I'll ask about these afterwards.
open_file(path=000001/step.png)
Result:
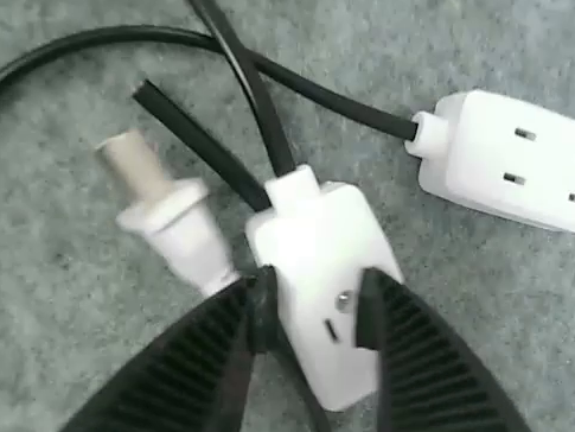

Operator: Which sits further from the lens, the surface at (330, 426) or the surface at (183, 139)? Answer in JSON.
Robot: {"value": "surface at (330, 426)"}
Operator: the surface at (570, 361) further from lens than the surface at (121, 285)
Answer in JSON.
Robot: {"value": true}
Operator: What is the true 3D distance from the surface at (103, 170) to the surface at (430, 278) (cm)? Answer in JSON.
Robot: {"value_cm": 8.6}
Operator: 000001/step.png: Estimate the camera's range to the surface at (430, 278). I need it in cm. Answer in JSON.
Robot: {"value_cm": 14.3}
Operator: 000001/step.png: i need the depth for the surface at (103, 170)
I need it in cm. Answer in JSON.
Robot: {"value_cm": 11.8}
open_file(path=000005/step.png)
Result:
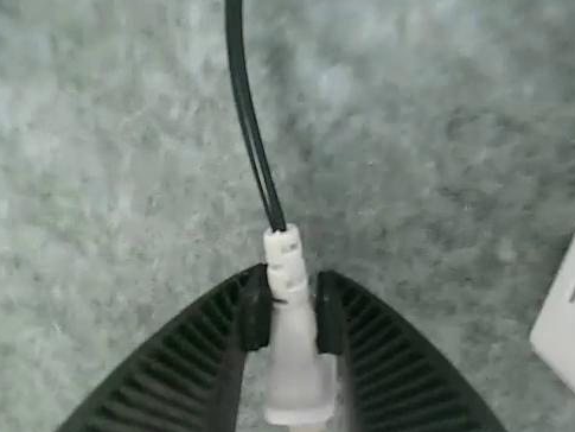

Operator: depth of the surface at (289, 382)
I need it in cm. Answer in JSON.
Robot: {"value_cm": 12.3}
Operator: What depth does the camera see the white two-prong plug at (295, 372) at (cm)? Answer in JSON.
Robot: {"value_cm": 12.2}
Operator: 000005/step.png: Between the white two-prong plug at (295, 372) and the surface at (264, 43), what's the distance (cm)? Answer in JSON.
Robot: {"value_cm": 7.3}
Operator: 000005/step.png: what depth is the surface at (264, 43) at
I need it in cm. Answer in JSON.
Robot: {"value_cm": 11.5}
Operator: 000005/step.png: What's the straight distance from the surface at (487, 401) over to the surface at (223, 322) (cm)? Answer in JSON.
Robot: {"value_cm": 7.9}
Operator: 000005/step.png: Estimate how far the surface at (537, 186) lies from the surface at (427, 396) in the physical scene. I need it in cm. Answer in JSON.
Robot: {"value_cm": 6.2}
